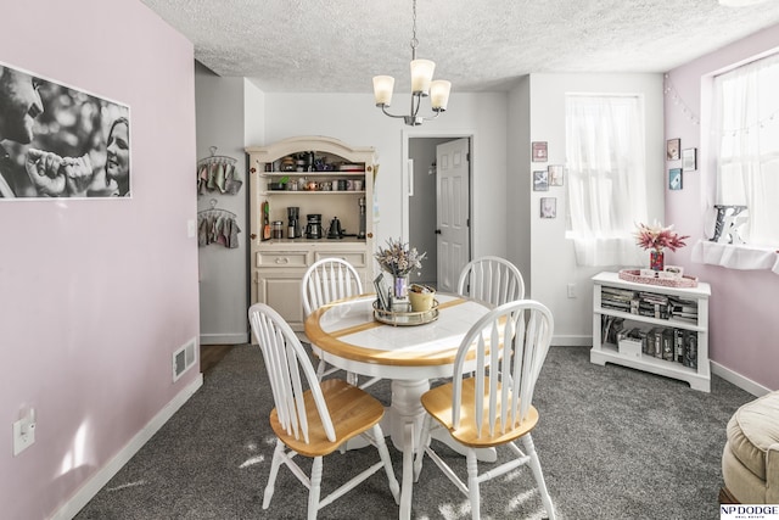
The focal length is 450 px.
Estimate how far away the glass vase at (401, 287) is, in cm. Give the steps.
Endpoints: (400, 274), (400, 300)
True size ≈ 13.0 cm
Size in the image = 300 - 274 = 26 px
Depth = focal length * true size / size in the image = 450 * 13.0 / 26 = 225.0 cm
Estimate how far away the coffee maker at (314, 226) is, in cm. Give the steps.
Endpoints: (313, 213), (313, 239)
True size ≈ 25.4 cm
Size in the image = 239 - 213 = 26 px
Depth = focal length * true size / size in the image = 450 * 25.4 / 26 = 439.6 cm
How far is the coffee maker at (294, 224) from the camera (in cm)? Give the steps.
Endpoints: (292, 206), (294, 238)
True size ≈ 32.4 cm
Size in the image = sqrt((294 - 292)^2 + (238 - 206)^2) = 32 px
Depth = focal length * true size / size in the image = 450 * 32.4 / 32 = 455.6 cm
